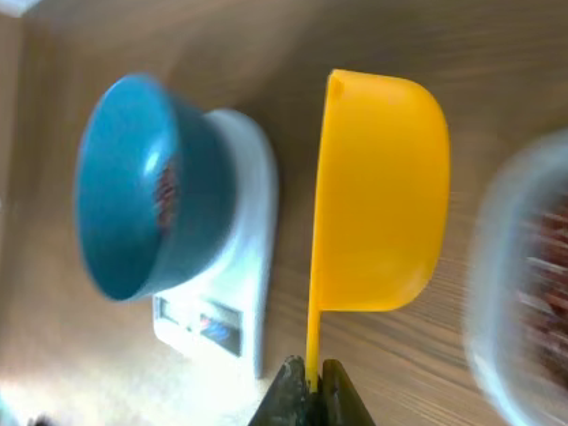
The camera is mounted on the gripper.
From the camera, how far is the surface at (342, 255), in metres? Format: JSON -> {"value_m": 0.098}
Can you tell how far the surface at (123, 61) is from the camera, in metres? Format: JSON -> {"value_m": 0.614}
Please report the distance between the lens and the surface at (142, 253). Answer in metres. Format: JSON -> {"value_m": 0.408}
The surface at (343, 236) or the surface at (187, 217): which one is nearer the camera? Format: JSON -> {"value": "surface at (343, 236)"}
